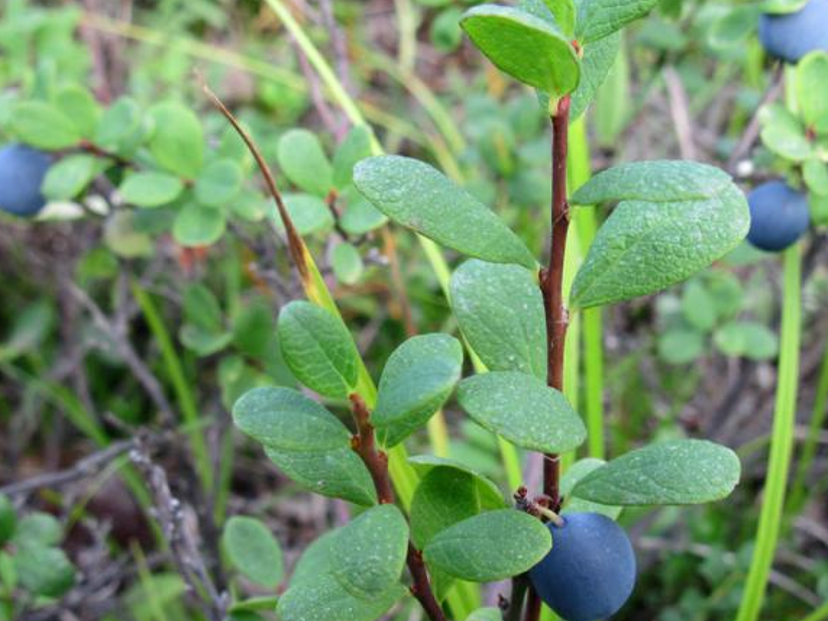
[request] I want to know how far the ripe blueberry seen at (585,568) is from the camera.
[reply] 130 millimeters
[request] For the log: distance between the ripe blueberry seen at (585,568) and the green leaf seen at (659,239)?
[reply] 26 millimeters
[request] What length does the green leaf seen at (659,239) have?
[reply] 14 millimeters
